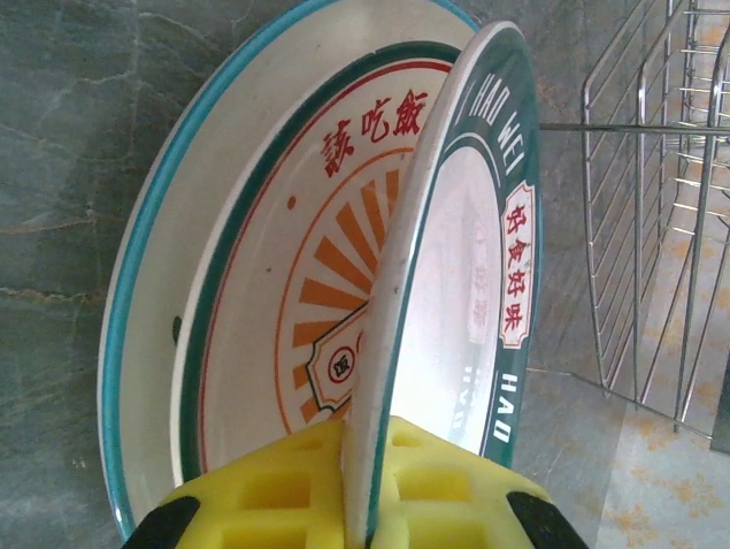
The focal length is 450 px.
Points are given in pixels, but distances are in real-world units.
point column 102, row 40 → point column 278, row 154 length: 40 mm.
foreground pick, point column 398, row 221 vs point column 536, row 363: Point column 398, row 221.
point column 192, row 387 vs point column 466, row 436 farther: Point column 466, row 436.
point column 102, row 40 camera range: 88 mm.
